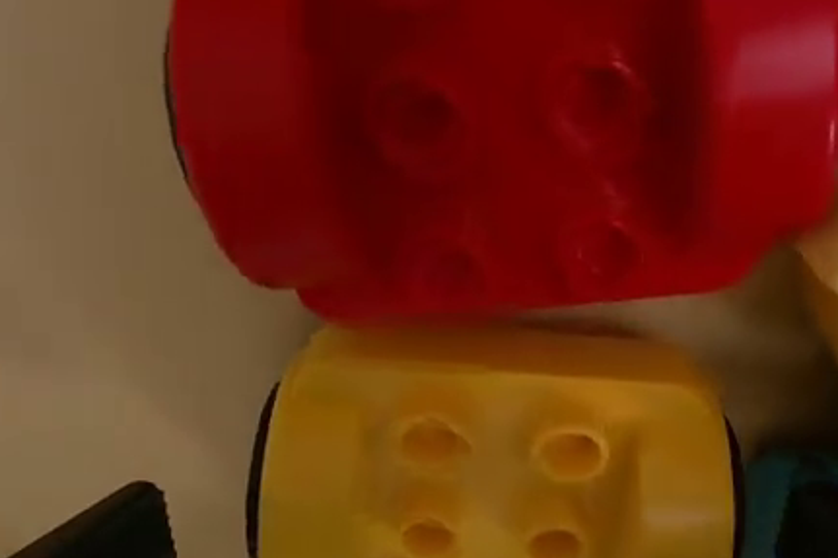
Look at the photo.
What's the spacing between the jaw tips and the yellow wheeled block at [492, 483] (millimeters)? 9
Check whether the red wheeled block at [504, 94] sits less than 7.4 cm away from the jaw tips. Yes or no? Yes.
